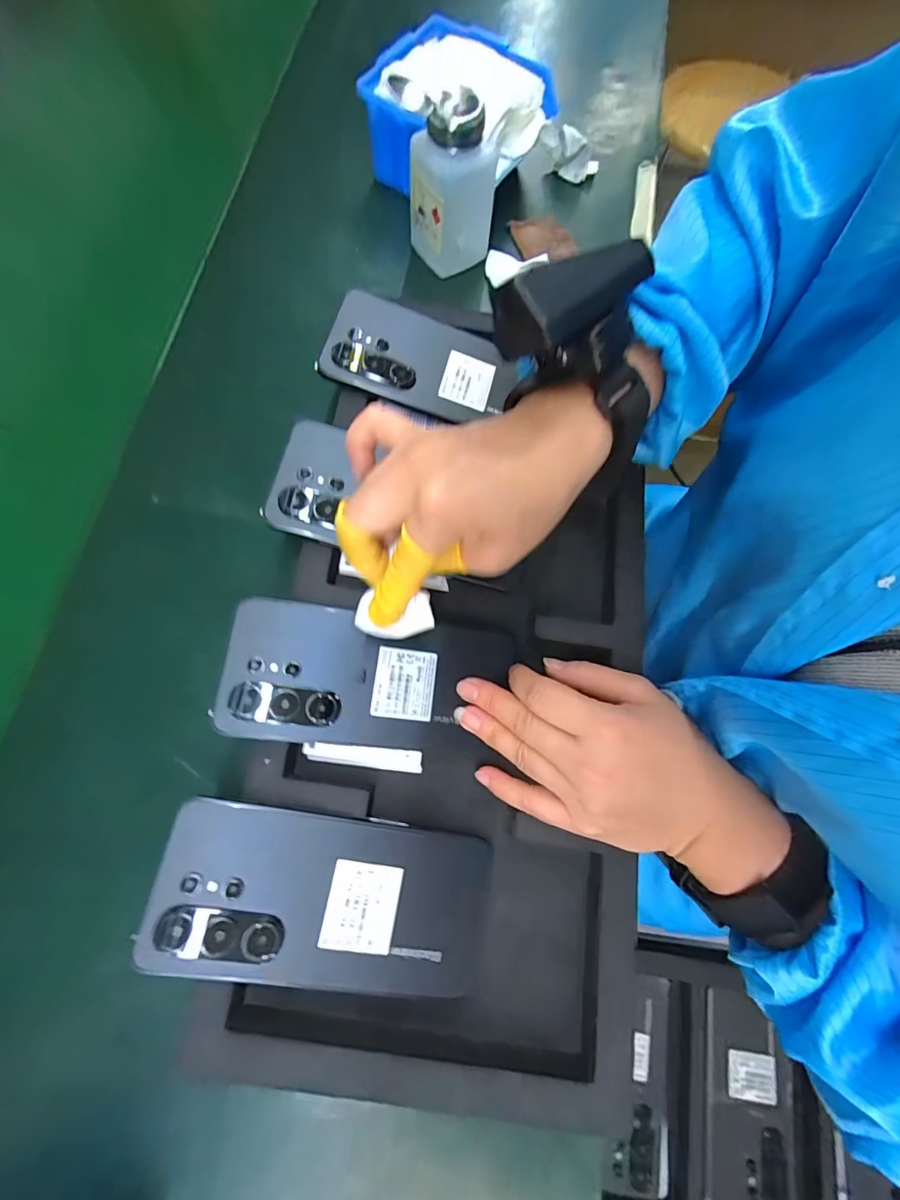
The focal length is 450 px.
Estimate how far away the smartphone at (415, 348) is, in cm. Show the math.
Opposite edges: (330, 329), (506, 396)
Real size parallel to the image plane ≈ 13.7 cm
Apparent size = √((506 − 330)² + (396 − 329)²) = 188 px
Depth = focal length × real size / apparent size = 450 × 13.7 / 188 = 32.8 cm
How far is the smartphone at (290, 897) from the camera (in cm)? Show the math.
Opposite edges: (153, 883), (483, 927)
Real size parallel to the image plane ≈ 17.3 cm
Apparent size = √((483 − 153)² + (927 − 883)²) = 333 px
Depth = focal length × real size / apparent size = 450 × 17.3 / 333 = 23.4 cm
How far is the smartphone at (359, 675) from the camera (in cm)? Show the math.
Opposite edges: (228, 639), (505, 679)
Real size parallel to the image plane ≈ 16.5 cm
Apparent size = √((505 − 228)² + (679 − 639)²) = 280 px
Depth = focal length × real size / apparent size = 450 × 16.5 / 280 = 26.5 cm
